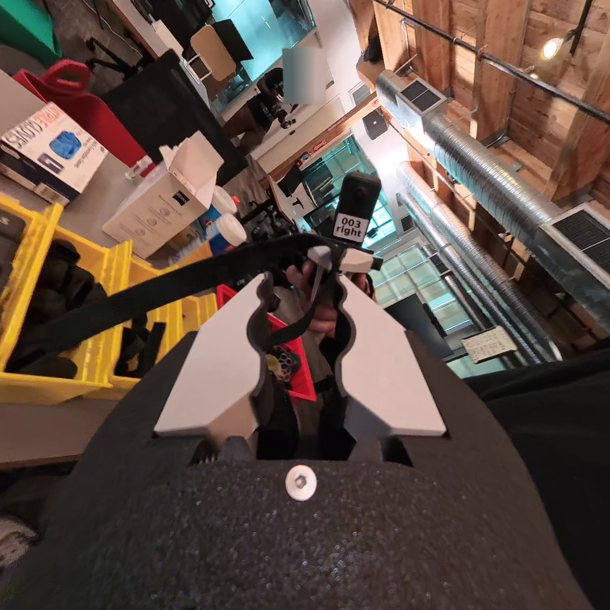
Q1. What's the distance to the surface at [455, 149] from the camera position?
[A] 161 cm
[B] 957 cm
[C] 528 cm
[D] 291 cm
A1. D

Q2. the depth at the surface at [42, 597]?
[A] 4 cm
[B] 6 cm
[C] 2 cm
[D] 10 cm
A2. A

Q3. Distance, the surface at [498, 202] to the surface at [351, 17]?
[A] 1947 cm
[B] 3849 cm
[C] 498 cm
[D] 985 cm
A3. C

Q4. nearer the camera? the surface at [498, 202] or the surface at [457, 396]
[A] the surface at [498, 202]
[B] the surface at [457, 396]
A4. B

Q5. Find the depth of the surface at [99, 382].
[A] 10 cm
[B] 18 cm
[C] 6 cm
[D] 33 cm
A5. D

